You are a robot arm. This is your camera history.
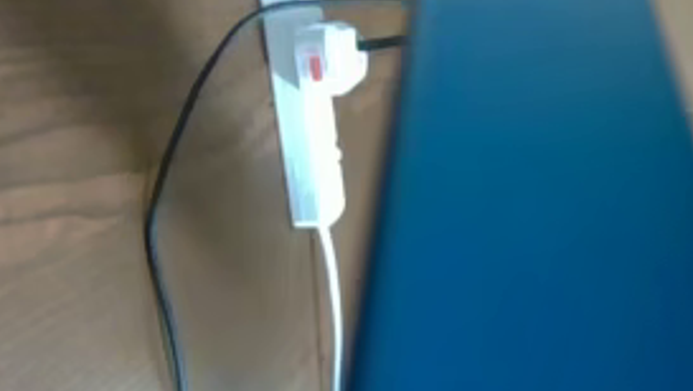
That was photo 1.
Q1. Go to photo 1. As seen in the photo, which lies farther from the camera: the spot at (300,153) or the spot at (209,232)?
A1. The spot at (300,153).

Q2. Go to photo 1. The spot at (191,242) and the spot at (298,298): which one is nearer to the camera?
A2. The spot at (191,242).

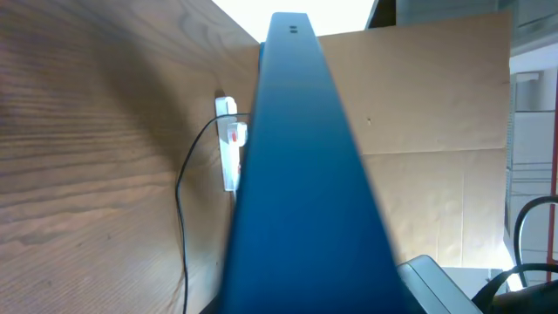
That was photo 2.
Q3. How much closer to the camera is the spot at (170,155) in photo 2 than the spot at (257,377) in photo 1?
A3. 14.0 cm.

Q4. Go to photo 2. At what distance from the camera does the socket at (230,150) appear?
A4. 61.2 cm.

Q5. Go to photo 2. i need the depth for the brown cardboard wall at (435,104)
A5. 87.2 cm.

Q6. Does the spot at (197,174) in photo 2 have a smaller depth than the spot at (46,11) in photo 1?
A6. No.

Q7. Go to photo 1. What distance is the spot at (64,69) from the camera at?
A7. 40.2 cm.

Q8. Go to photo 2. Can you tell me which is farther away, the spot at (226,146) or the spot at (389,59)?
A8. The spot at (389,59).

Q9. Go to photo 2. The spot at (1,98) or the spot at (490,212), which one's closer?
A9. The spot at (1,98).

